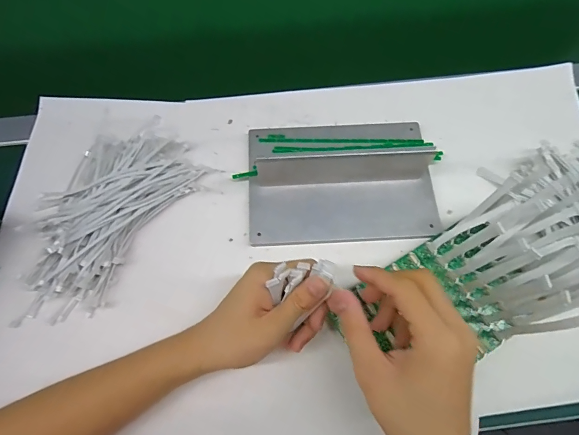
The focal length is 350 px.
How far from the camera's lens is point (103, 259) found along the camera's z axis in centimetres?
33.9

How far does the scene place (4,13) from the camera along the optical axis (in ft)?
2.690

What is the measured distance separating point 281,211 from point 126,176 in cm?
16.7

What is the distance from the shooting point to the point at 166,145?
0.390 meters

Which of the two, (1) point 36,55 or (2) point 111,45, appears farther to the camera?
(2) point 111,45

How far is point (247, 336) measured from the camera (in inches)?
10.98

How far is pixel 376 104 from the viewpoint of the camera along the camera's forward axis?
16.89 inches

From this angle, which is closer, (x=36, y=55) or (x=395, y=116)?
(x=395, y=116)

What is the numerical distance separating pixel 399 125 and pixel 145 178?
295 mm

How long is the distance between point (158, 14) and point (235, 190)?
3.152 feet

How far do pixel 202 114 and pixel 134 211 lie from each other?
0.457 ft

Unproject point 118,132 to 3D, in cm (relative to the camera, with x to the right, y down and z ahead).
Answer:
(-20.1, -10.0, 41.5)

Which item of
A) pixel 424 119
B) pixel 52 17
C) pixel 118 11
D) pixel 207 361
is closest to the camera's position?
pixel 207 361

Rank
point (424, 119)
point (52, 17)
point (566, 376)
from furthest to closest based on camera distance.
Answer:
point (52, 17), point (424, 119), point (566, 376)

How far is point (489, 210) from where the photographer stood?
320 mm

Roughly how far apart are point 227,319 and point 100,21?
1092mm

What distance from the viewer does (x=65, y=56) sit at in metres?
1.012

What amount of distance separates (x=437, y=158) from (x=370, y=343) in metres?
0.242

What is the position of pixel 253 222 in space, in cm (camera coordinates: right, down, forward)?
(-3.8, 0.5, 36.6)

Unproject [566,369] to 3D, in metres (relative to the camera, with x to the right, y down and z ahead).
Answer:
(0.271, 0.149, 0.346)

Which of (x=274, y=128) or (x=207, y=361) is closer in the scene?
(x=207, y=361)

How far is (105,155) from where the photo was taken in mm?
389

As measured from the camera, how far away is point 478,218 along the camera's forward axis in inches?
12.92
